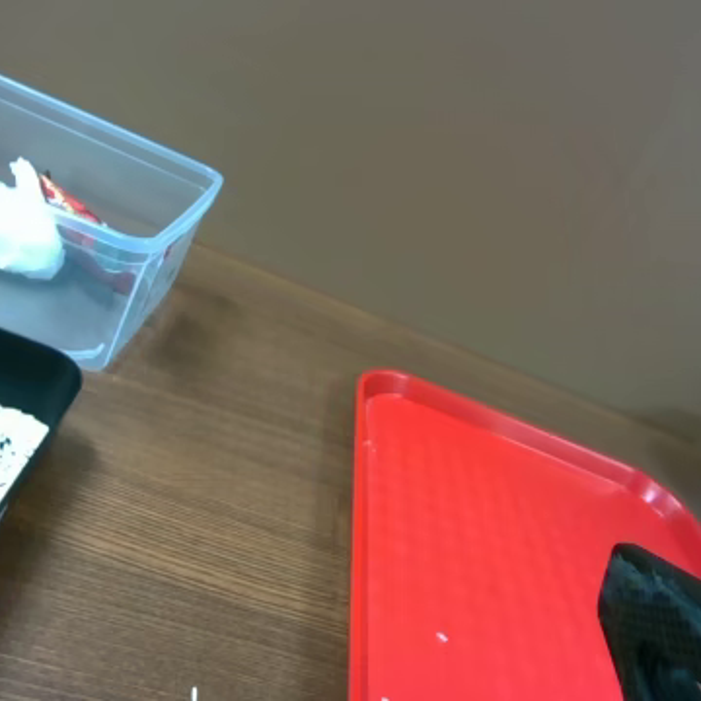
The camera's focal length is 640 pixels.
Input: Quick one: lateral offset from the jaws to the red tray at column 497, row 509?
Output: Looks like 136 mm right.
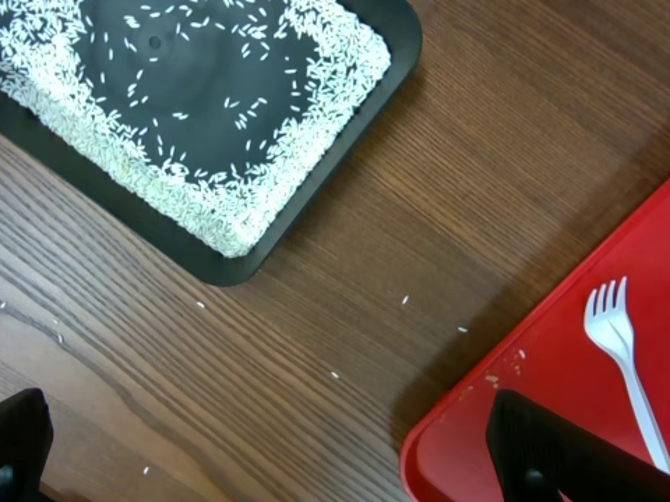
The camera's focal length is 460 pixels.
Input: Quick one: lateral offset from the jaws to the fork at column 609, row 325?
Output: Looks like 218 mm right.
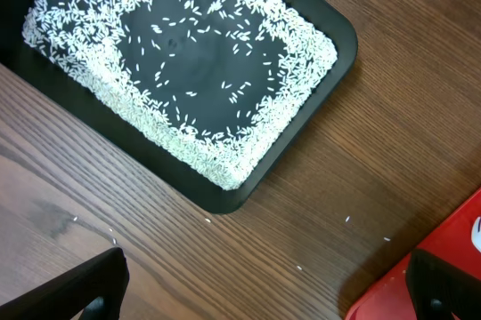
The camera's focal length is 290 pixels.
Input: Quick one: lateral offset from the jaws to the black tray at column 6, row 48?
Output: Looks like 231 mm left.
